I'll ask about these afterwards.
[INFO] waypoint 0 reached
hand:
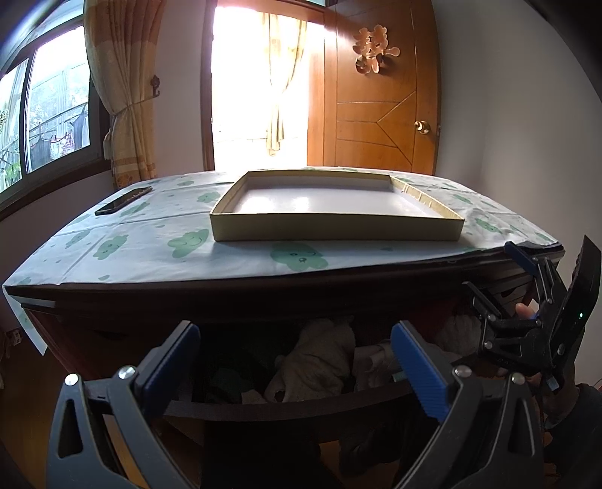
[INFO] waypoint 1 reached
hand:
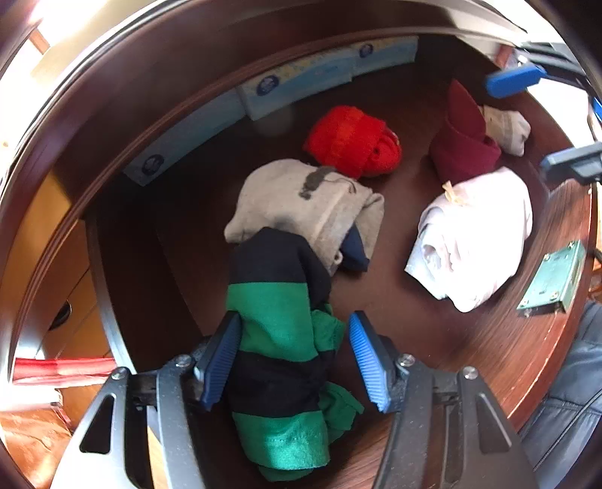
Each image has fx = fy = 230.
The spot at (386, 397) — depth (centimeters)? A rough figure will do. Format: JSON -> {"answer_cm": 6}
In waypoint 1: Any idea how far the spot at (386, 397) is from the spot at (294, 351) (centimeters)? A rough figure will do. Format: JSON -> {"answer_cm": 4}
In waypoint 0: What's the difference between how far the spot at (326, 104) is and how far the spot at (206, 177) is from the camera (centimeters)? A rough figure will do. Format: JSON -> {"answer_cm": 59}
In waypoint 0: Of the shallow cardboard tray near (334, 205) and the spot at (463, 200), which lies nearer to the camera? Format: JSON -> {"answer": "shallow cardboard tray near (334, 205)"}
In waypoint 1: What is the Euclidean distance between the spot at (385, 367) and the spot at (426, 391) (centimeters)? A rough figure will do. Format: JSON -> {"answer_cm": 2}
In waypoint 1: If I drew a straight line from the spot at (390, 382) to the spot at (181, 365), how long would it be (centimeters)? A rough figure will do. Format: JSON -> {"answer_cm": 7}
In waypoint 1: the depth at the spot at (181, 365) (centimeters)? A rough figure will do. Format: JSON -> {"answer_cm": 7}
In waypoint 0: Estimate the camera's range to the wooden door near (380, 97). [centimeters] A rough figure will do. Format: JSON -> {"answer_cm": 83}
